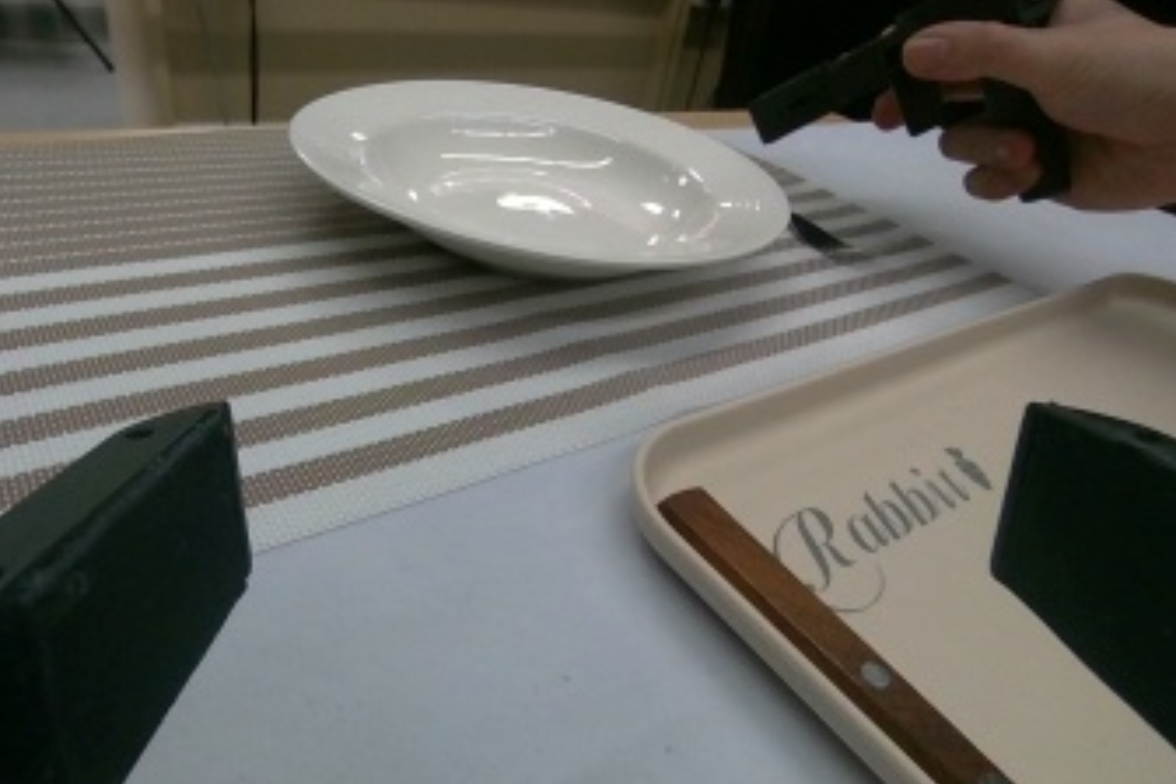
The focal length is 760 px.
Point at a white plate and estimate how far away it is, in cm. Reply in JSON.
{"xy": [551, 180], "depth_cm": 38.0}
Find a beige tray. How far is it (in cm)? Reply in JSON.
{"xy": [1135, 351], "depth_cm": 34.0}
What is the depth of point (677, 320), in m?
0.300
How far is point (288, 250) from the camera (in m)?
0.295
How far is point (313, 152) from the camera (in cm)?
29.3
